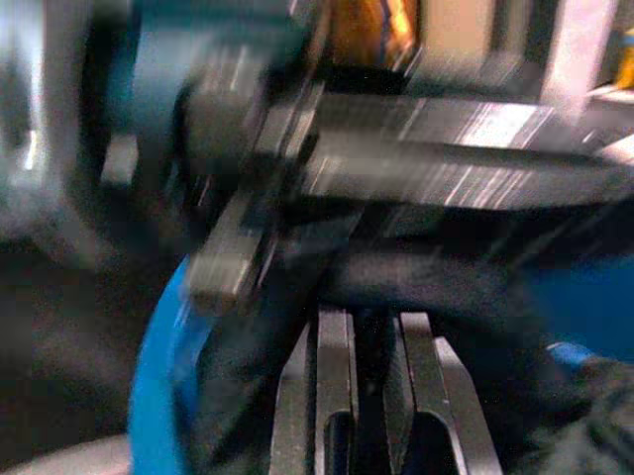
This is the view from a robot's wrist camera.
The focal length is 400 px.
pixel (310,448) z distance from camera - 0.06 meters
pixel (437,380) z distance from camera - 0.07 meters
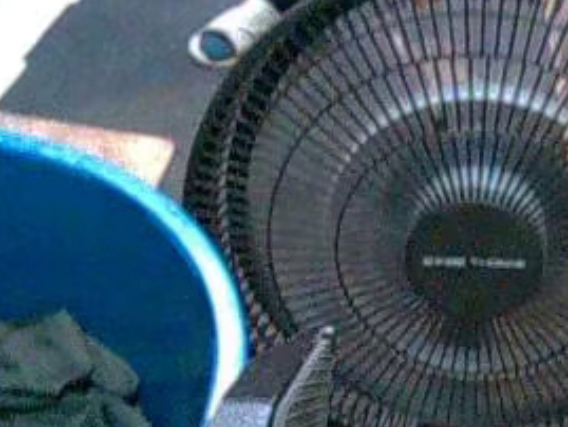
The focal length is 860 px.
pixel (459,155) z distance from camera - 0.48 meters
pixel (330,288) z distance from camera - 0.53 meters
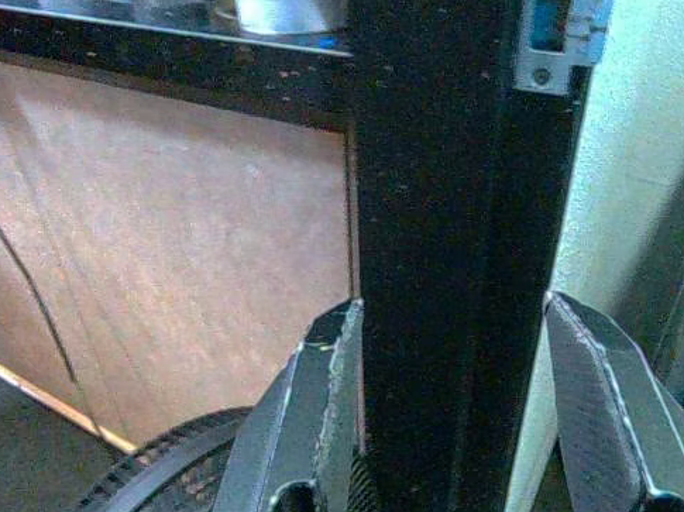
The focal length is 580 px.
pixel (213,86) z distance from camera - 0.46 meters
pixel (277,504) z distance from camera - 0.07 meters
